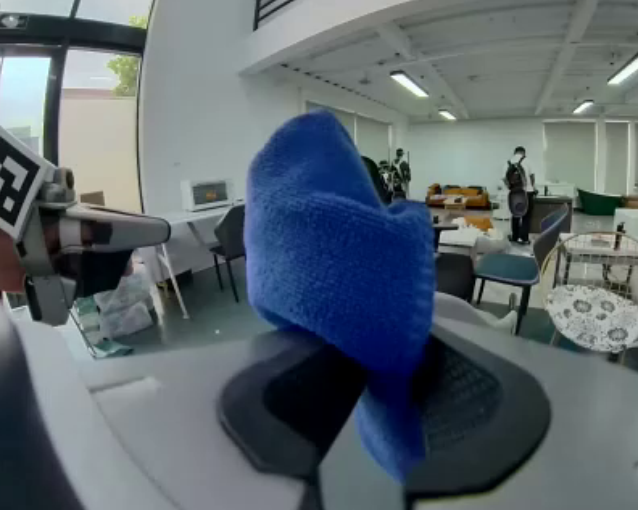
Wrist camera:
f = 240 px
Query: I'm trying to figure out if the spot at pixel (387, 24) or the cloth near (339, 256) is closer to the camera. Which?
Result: The cloth near (339, 256).
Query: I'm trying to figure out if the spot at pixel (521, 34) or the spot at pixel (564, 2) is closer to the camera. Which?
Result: The spot at pixel (564, 2).
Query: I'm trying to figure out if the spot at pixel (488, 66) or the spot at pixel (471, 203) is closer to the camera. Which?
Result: The spot at pixel (488, 66).
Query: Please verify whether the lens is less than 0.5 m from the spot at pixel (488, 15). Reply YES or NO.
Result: NO.
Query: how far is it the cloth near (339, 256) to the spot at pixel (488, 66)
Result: Approximately 4.21 m.
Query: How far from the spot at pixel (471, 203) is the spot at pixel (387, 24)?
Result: Approximately 4.63 m.
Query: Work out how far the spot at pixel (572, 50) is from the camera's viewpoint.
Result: Approximately 1.09 m.
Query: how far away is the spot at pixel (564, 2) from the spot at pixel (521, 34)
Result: Approximately 0.75 m.
